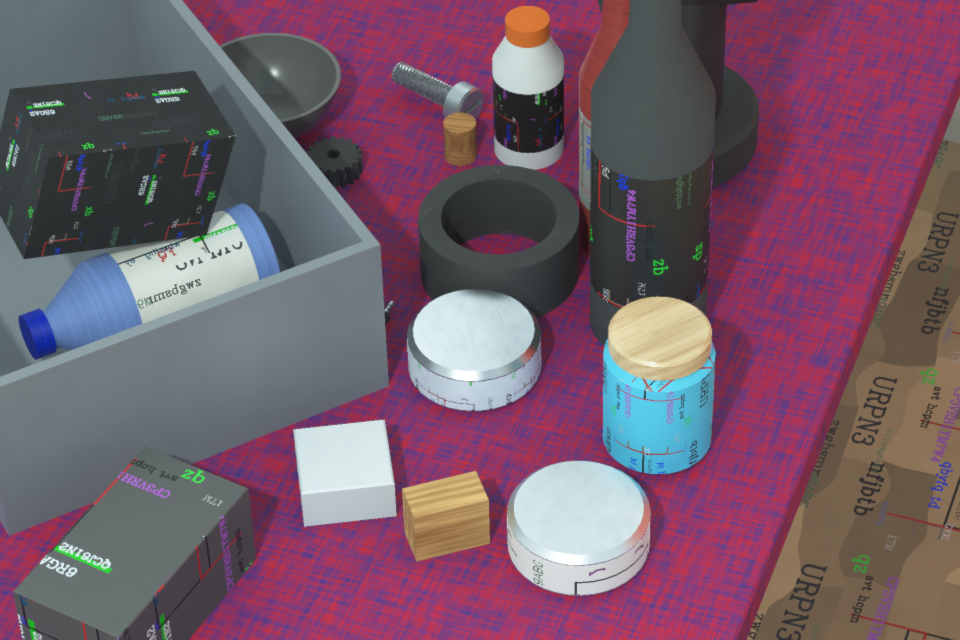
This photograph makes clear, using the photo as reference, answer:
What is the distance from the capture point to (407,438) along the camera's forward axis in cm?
176.7

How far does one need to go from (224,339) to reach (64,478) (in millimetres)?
128

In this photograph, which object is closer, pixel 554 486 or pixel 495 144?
pixel 554 486

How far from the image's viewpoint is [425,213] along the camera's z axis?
1.852 metres

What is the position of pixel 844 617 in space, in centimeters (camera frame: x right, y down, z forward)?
(35.8, 29.3, 277.5)

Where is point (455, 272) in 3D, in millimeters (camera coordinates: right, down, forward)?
(-16, -31, 1823)

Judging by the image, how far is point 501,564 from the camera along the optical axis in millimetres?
1687

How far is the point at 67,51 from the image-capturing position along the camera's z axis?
1.993 m

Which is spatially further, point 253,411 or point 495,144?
point 495,144

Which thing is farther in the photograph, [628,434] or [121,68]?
[121,68]

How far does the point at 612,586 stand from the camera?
5.455ft

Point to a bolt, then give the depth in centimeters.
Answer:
[440,91], 199.3 centimeters

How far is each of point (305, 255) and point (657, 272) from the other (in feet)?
0.776

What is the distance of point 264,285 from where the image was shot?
169.6 cm

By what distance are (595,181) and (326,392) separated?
21.6cm

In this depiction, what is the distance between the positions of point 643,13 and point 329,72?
0.394 metres

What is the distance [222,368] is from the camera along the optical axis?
1.718 metres

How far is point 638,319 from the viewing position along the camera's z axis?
170.2cm
